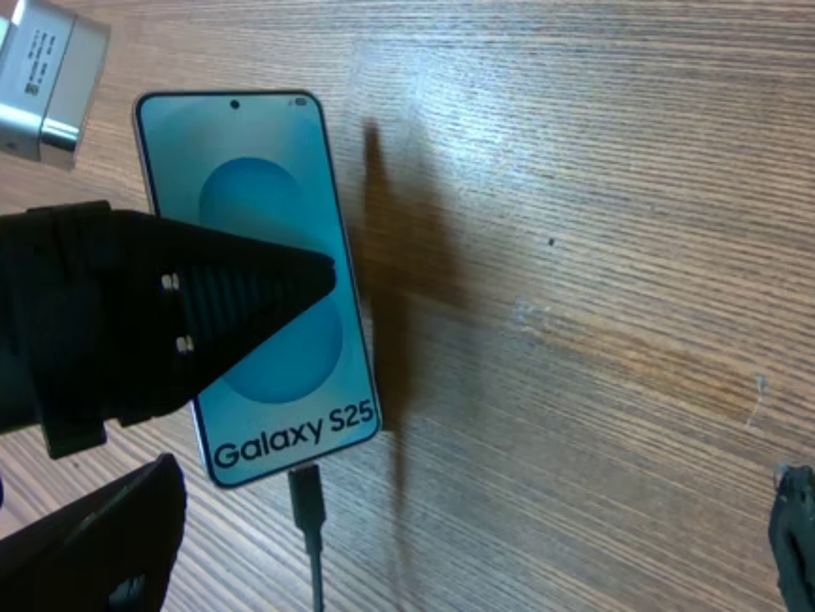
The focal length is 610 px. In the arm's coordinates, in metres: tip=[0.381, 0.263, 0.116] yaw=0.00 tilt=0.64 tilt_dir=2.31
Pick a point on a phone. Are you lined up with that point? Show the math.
Phone: pixel (232, 144)
Where the gripper would land if it went straight down: (646, 385)
Offset right in the image ~ -0.135 m
Offset up in the image ~ 0.083 m
Image right, in the arm's axes = (cos(yaw), sin(yaw)) = (cos(0.00), sin(0.00)) = (1.000, 0.000)
Image up, in the arm's axes = (-sin(yaw), cos(yaw)) = (0.000, 1.000)
Move = offset right * image right + offset up * image up = -0.135 * (1.000, 0.000) + 0.083 * (0.000, 1.000) = (-0.135, 0.083) m
New position = tip + move = (0.381, 0.263) + (-0.135, 0.083) = (0.246, 0.346) m
Length of the move = sqrt((-0.135)**2 + 0.083**2) = 0.158 m
Lined up (within 0.02 m)? 0.158 >= 0.02, so no
